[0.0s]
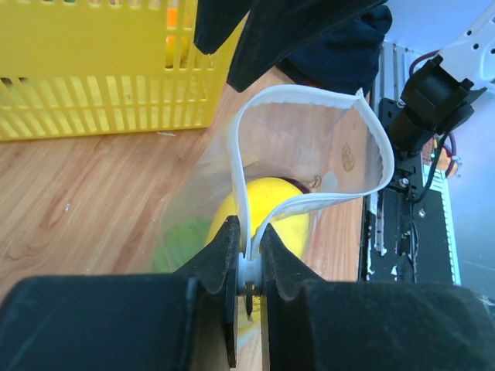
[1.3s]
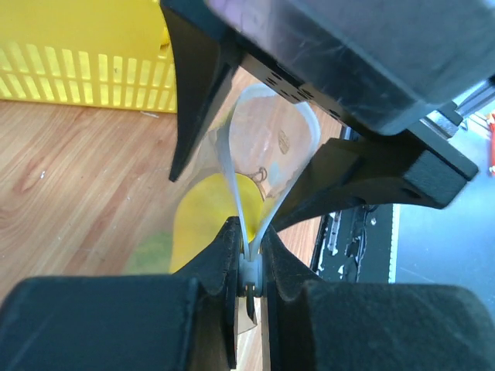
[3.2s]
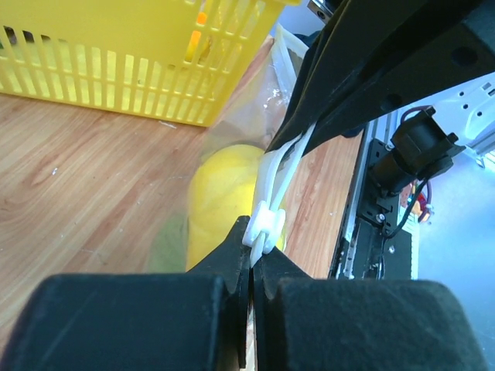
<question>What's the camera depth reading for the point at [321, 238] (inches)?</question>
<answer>17 inches</answer>
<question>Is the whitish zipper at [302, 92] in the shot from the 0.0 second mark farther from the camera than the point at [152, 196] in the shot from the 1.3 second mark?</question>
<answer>No</answer>
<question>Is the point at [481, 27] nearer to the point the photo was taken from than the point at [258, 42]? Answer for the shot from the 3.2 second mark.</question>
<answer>Yes</answer>
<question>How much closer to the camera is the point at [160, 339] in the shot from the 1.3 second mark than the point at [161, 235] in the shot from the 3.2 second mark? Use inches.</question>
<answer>12 inches</answer>
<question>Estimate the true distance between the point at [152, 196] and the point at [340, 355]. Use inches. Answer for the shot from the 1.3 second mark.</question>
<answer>15 inches</answer>
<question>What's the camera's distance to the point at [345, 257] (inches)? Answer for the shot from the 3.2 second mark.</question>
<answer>17 inches</answer>
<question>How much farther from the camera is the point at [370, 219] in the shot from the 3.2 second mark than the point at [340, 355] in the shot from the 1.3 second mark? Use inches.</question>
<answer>17 inches</answer>
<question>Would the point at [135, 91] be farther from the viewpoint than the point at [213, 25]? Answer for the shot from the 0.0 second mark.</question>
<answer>Yes</answer>
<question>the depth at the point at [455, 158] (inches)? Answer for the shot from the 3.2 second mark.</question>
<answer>27 inches</answer>
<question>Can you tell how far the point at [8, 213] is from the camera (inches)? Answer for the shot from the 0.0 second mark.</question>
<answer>13 inches</answer>
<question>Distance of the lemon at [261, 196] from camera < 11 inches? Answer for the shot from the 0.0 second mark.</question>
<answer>Yes</answer>
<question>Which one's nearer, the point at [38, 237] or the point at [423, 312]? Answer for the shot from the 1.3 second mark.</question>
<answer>The point at [423, 312]</answer>
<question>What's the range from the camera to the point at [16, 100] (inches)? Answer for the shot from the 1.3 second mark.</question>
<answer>14 inches</answer>
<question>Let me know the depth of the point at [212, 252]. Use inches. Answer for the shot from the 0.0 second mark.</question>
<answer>4 inches</answer>
